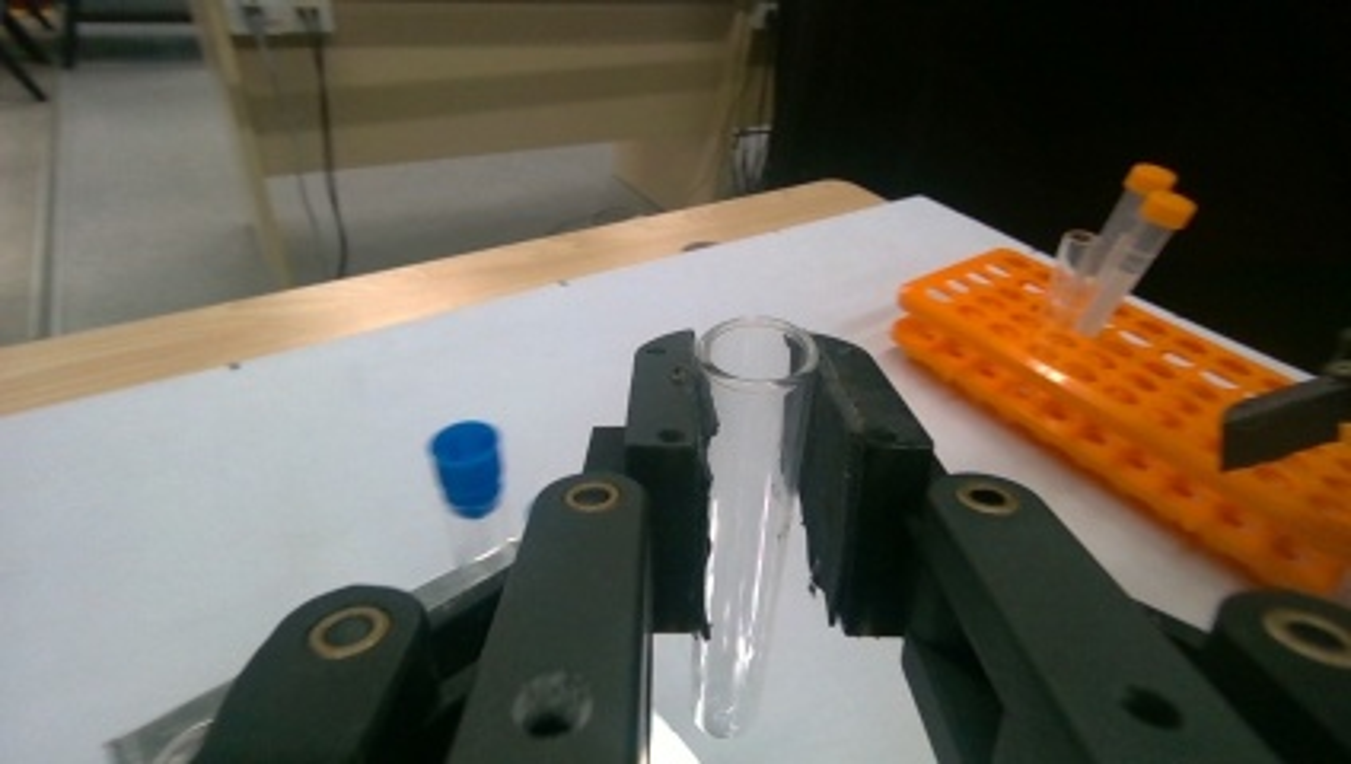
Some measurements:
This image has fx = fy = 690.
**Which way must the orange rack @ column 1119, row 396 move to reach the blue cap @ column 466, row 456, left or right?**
left

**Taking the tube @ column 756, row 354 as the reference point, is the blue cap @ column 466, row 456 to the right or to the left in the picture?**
left

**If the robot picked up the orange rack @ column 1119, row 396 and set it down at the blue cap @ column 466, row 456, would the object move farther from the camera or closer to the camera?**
closer

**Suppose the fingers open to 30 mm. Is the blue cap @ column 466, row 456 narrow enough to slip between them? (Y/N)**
Y.

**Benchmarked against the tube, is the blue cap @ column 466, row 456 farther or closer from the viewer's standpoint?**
farther

